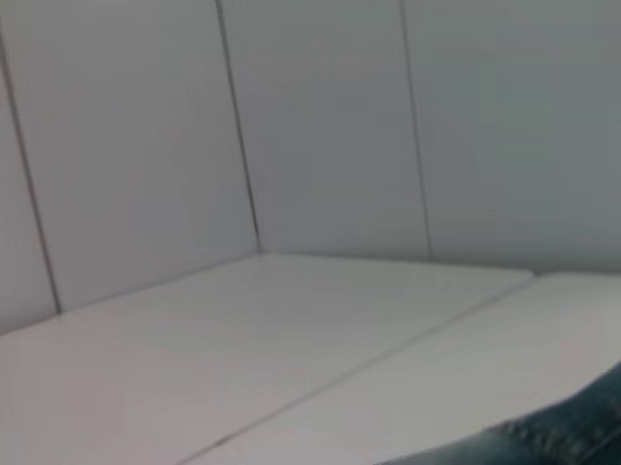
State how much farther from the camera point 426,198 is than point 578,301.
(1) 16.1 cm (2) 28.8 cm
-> 2
